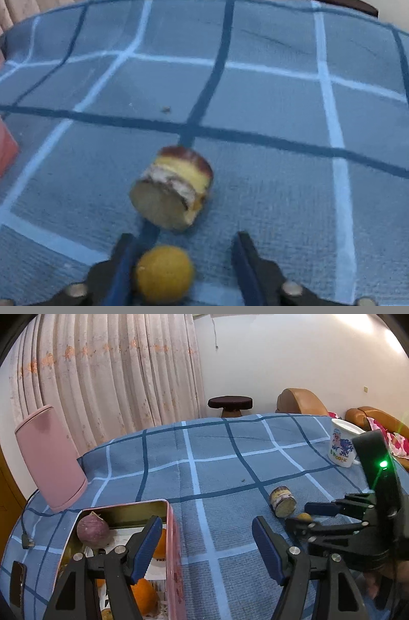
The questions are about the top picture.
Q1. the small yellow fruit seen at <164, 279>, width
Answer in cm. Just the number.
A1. 2.6

